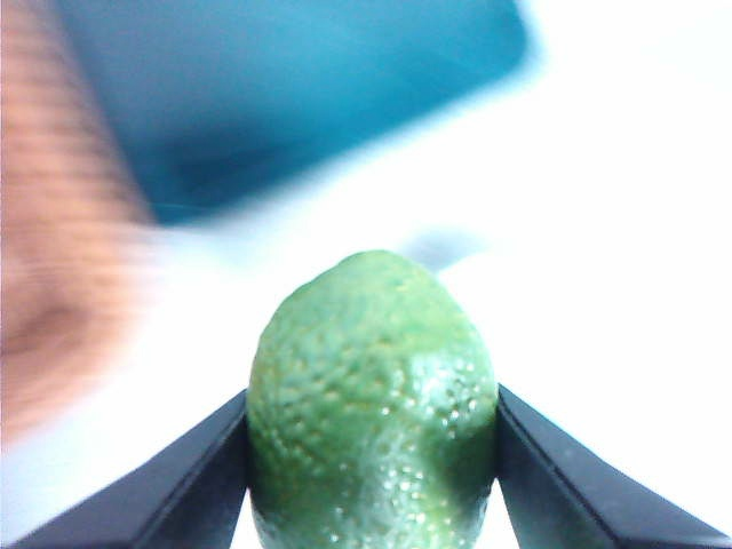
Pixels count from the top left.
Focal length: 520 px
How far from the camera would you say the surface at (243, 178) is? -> 28.6 cm
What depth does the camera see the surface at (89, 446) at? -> 26.0 cm
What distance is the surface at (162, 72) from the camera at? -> 27.4 cm
